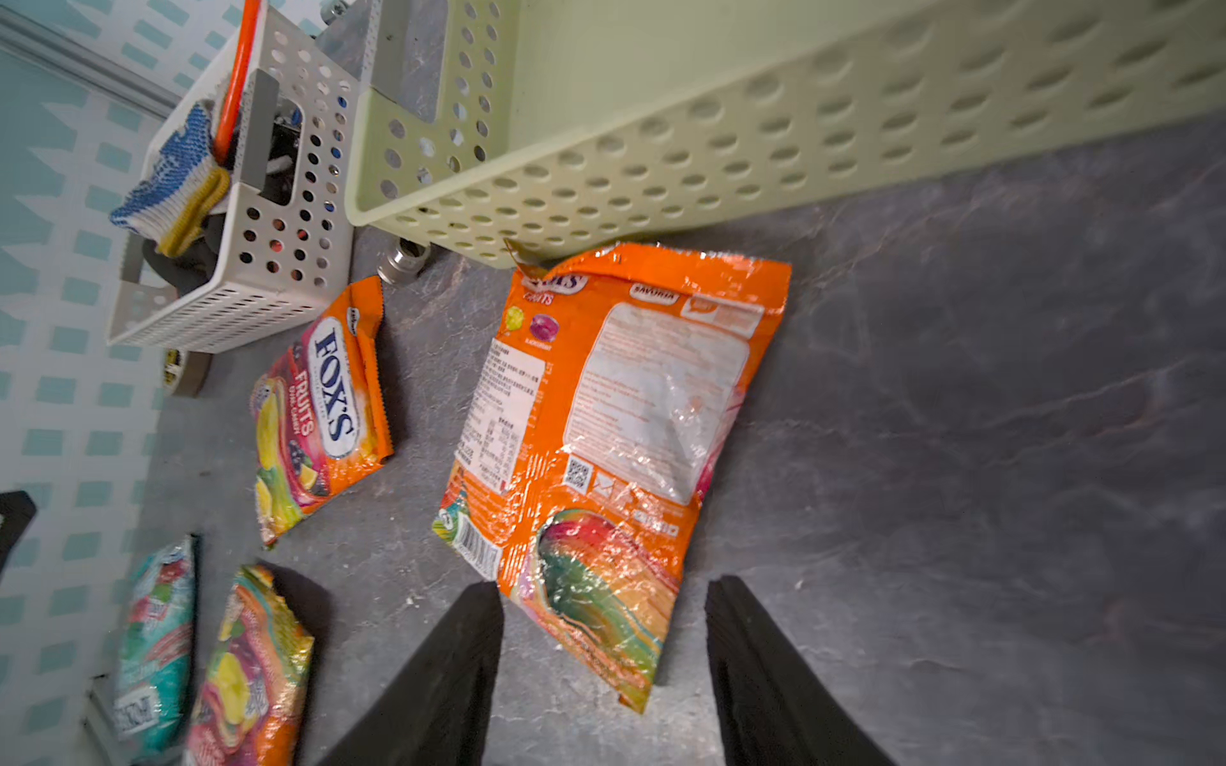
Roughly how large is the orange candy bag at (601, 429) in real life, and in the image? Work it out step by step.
True span: about 15.8 cm
Opposite edges: (534, 620), (665, 248)
Span in pixels = sqrt((665 - 534)^2 + (620 - 248)^2) = 394 px
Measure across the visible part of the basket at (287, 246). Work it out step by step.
True span: about 29.5 cm
Opposite edges: (188, 349), (346, 74)
Span in pixels = sqrt((346 - 188)^2 + (349 - 74)^2) = 317 px
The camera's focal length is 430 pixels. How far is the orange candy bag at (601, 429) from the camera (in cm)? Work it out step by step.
Distance = focal length * true span / span in pixels = 430 * 15.8 / 394 = 17.2 cm
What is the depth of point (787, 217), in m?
0.17
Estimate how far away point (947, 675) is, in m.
0.13
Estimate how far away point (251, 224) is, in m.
0.29
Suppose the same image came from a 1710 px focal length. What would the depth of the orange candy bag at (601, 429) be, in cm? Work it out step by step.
Distance = focal length * true span / span in pixels = 1710 * 15.8 / 394 = 68.6 cm
